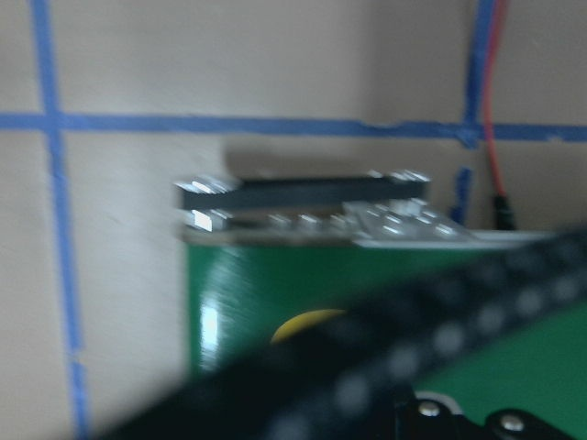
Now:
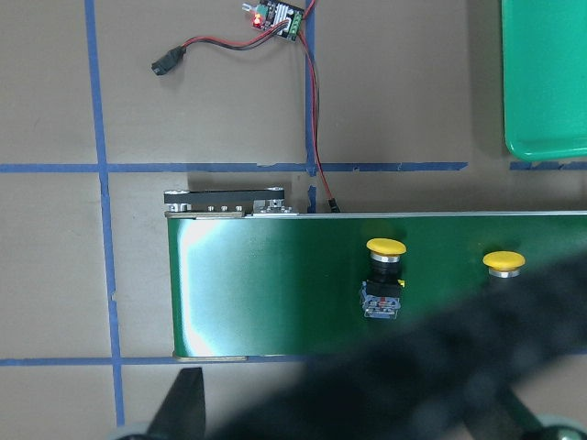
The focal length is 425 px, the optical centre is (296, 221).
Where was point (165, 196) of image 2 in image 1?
[184, 195]
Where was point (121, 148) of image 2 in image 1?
[90, 83]
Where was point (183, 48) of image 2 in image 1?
out of view
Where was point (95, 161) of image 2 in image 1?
[39, 109]
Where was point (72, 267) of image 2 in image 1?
[3, 306]
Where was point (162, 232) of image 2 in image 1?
[170, 249]
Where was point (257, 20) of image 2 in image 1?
out of view
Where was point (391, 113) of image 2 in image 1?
out of view
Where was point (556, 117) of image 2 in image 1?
out of view
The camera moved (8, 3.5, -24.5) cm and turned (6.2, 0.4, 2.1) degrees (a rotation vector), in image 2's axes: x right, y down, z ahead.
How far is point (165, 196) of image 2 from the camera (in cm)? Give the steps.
Same point in image 1: (184, 195)
Lens distortion: small
With the camera's turn undone = (184, 195) rotated by (-6.2, -0.4, -2.1) degrees = (181, 245)
Shift in y = 245 - 196 = 49 px
Pixels from centre = 245 - 221 = 24 px
Depth = (focal length × move down - pixels from centre × move ahead) / shift = (425 × 3.5 - 24 × (-24.5)) / 49 = (1487.5 - (-588)) / 49 = 2075.5 / 49 = 42.4 cm
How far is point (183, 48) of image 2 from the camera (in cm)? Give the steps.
Same point in image 1: out of view, so can't triangulate
Depth by eye ≈ 46.9 cm
